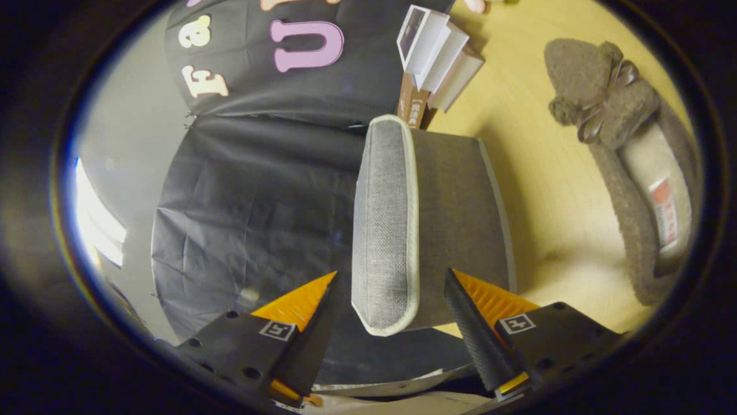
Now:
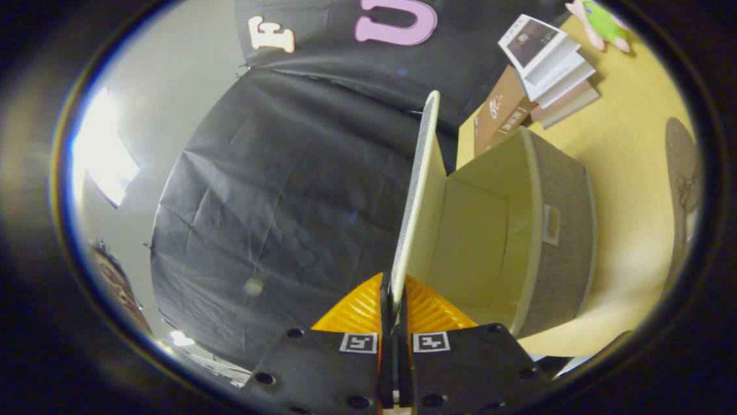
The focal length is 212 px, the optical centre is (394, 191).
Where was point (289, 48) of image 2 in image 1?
[224, 92]
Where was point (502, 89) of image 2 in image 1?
[404, 86]
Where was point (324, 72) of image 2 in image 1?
[261, 109]
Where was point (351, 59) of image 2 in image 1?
[281, 91]
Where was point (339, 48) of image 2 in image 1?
[267, 83]
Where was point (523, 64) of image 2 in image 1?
[405, 55]
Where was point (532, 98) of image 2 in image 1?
[419, 86]
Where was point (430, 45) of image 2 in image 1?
[345, 60]
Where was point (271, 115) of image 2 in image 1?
[224, 159]
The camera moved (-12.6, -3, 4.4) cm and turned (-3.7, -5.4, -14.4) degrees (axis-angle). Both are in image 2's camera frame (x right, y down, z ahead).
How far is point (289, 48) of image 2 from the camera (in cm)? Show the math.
Same point in image 1: (224, 92)
Lens distortion: too large to triangulate
Depth ~ 76.1 cm
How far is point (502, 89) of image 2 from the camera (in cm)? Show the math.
Same point in image 1: (404, 86)
Lens distortion: too large to triangulate
Depth ~ 46.4 cm
